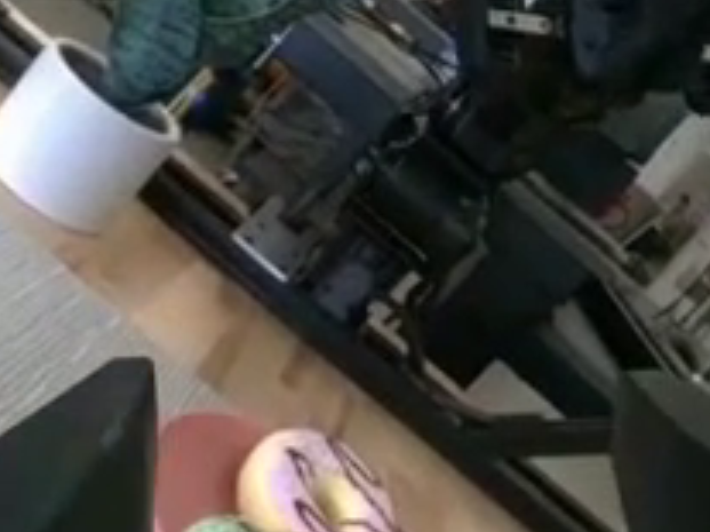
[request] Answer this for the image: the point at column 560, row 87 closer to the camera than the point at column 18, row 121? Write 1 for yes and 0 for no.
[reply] 0
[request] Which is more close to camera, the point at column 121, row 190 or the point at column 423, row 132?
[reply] It's the point at column 121, row 190.
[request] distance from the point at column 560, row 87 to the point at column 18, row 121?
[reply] About 322 mm apart.
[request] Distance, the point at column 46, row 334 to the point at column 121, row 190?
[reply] I'd say 201 mm.
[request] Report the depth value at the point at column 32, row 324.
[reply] Around 422 mm.
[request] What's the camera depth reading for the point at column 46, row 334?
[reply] Around 425 mm.
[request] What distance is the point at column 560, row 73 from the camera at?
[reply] Roughly 677 mm.
